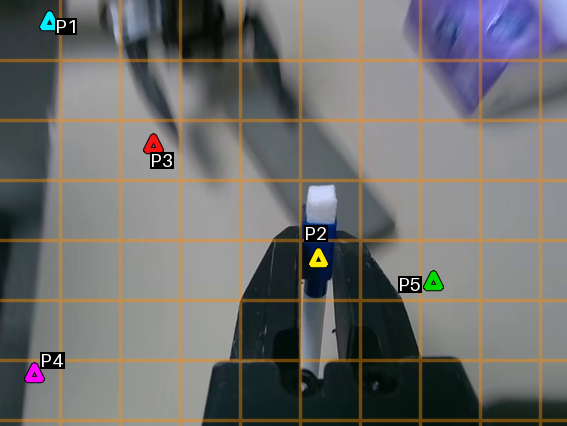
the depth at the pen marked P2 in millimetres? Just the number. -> 117
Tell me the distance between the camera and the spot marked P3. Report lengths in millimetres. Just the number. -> 288
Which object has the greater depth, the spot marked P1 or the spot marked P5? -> spot marked P1
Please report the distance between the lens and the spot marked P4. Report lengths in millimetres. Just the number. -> 229
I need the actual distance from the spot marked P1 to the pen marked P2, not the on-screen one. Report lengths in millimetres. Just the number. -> 902
